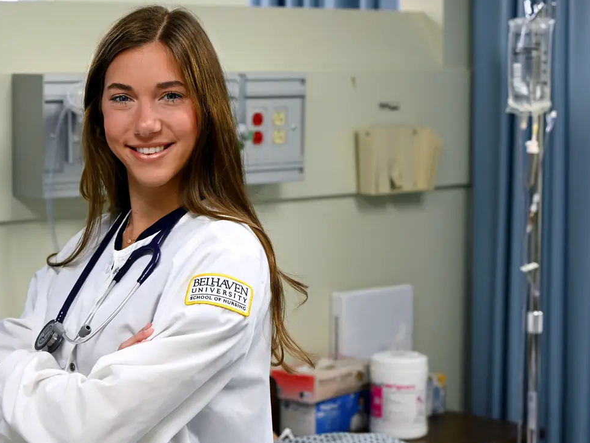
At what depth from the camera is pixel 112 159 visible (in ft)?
6.33

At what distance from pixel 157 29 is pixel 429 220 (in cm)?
181

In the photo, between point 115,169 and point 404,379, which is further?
point 404,379

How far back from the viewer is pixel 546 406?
3.17m

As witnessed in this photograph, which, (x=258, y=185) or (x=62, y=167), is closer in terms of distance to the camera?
(x=62, y=167)

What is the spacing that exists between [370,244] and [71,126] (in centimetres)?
116

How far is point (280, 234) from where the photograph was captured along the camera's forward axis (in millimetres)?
3033

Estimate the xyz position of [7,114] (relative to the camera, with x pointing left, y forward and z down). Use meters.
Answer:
(0.71, 2.51, -0.26)

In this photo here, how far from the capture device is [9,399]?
1621 mm

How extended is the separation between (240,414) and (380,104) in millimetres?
1686

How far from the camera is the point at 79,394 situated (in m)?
1.55

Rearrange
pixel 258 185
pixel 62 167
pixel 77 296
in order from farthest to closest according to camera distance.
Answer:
pixel 258 185 > pixel 62 167 > pixel 77 296

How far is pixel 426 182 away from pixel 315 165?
1.30 ft

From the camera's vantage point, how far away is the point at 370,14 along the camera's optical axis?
127 inches

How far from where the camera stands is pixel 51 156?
244cm

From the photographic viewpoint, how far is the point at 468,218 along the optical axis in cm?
349

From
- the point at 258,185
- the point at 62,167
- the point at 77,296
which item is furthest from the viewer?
the point at 258,185

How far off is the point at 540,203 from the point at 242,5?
1.03 metres

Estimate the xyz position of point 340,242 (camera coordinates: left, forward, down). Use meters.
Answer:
(-0.14, 3.17, 0.06)

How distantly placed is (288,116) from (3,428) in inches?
57.4

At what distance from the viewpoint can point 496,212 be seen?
3.33 meters

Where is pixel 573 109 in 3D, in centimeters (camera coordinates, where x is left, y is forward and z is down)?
(-82, 302, -33)
